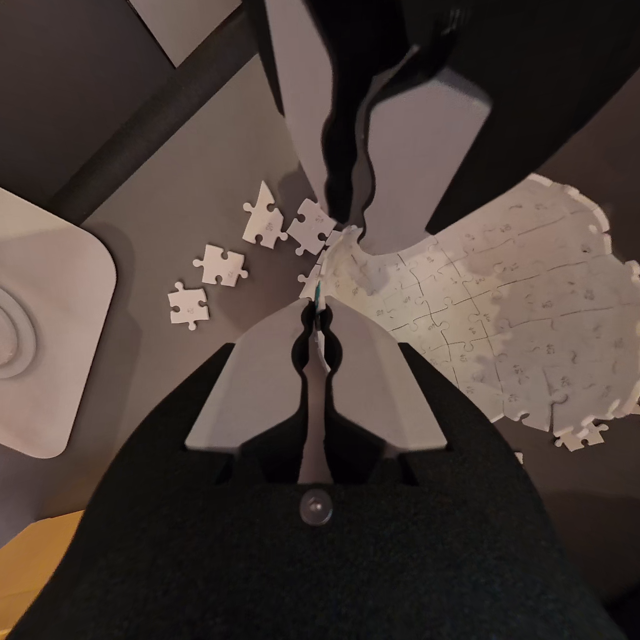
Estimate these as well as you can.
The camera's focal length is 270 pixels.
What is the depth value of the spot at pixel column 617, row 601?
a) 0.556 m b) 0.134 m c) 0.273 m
c
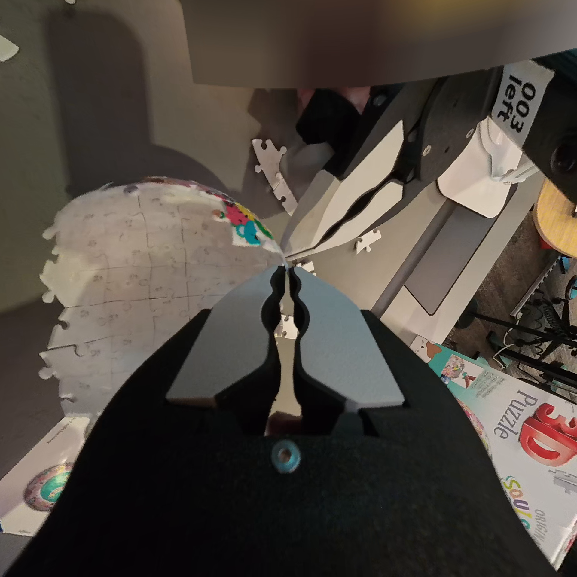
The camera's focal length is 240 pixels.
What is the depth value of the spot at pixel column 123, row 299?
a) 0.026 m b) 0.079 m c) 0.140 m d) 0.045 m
c
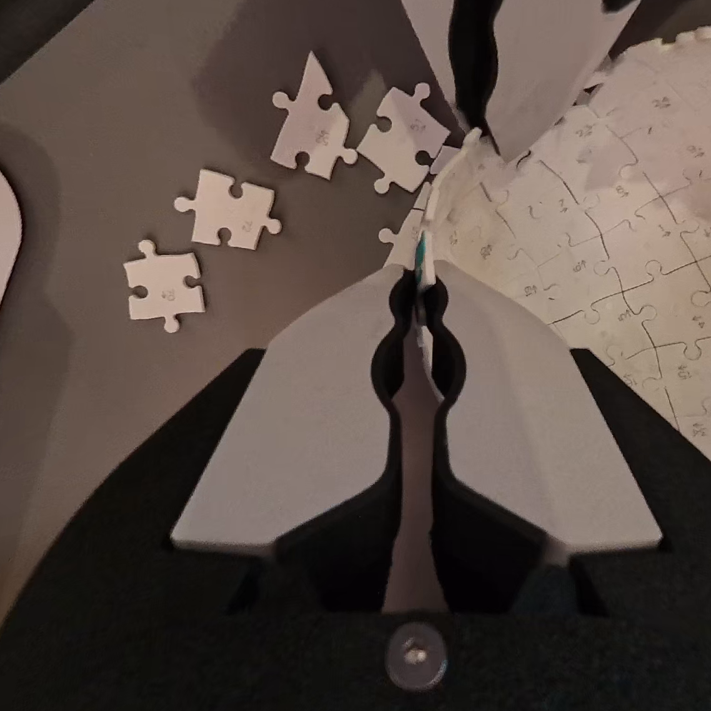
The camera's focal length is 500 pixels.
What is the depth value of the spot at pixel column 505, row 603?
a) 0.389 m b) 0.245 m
b
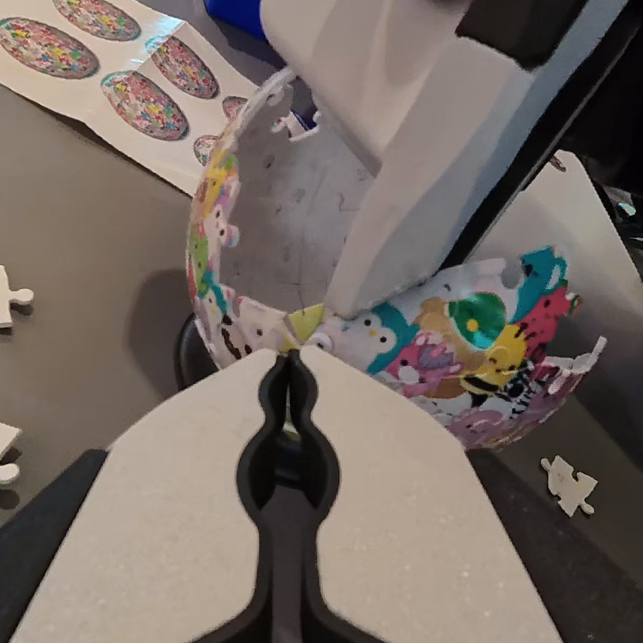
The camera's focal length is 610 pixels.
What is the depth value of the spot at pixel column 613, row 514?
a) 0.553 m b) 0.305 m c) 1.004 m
b
